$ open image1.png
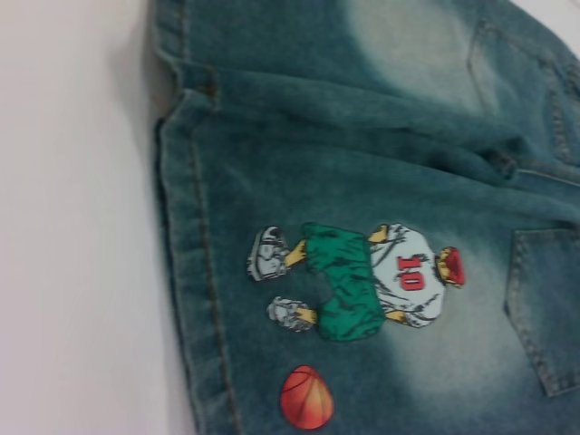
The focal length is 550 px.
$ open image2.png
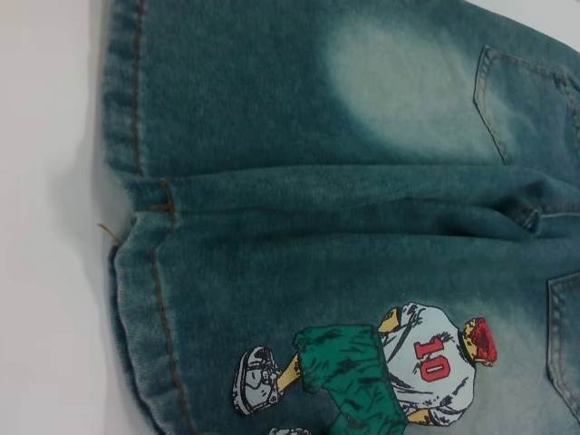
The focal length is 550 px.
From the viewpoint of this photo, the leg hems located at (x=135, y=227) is 0.197 m away.
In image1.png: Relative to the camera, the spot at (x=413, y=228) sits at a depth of 0.331 m.
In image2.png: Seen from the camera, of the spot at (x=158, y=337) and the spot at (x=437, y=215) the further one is the spot at (x=437, y=215).
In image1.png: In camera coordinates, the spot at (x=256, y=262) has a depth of 0.250 m.
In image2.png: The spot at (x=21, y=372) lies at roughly 0.181 m from the camera.
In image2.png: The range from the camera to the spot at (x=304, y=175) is 0.241 m.
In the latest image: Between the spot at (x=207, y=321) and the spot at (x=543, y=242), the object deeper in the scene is the spot at (x=543, y=242).
